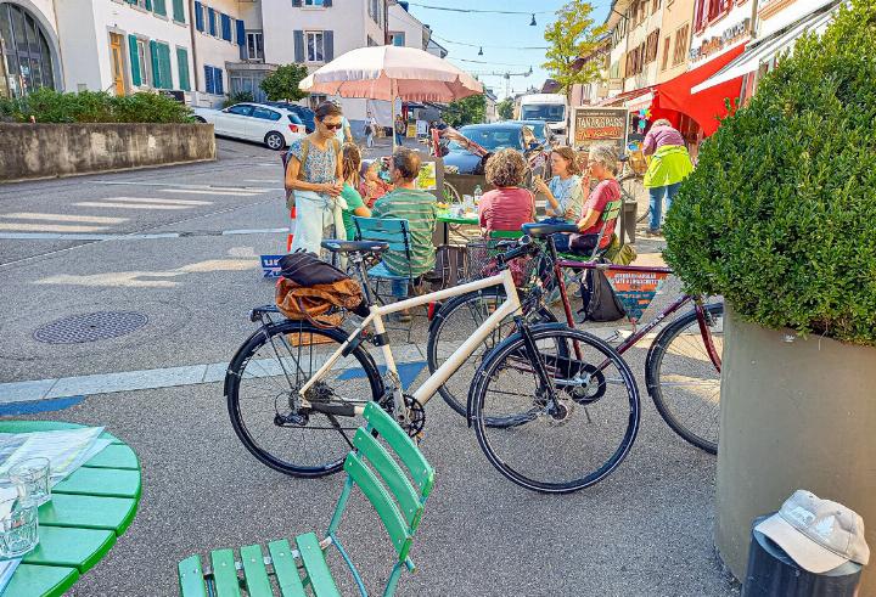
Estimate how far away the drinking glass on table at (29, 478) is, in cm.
175.9
